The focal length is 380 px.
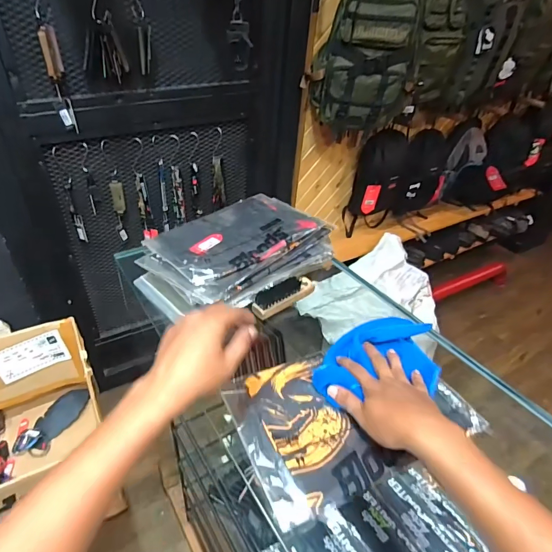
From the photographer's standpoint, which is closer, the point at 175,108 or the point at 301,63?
the point at 175,108

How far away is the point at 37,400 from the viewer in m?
1.218

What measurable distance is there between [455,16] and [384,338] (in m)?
1.361

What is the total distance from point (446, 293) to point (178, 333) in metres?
2.298

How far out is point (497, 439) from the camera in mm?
1873

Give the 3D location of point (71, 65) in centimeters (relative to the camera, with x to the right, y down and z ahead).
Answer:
(-57.1, -58.2, 101.2)

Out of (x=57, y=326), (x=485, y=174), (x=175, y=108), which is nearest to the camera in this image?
(x=57, y=326)

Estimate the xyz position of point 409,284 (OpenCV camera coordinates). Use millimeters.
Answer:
(639, 45, 1906)

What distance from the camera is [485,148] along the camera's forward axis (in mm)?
2034

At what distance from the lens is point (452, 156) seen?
2.006 m

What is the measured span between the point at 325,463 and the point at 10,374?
1.113 metres

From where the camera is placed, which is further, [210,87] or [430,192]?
[430,192]

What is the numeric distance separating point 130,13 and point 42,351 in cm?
102.8

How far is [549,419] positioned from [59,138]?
129.9 cm

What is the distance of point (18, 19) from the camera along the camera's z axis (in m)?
0.914

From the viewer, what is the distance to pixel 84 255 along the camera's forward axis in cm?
132.7

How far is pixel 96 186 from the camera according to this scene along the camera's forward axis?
1222mm

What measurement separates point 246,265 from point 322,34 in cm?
112.9

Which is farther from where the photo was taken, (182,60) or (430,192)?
(430,192)

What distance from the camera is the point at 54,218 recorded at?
1198 millimetres

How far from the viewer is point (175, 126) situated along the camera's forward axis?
1.284 m

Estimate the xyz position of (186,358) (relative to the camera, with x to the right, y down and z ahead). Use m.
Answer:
(-0.097, 0.088, 0.390)

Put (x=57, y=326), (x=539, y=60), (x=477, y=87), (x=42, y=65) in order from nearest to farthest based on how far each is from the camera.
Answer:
(x=42, y=65) < (x=57, y=326) < (x=477, y=87) < (x=539, y=60)
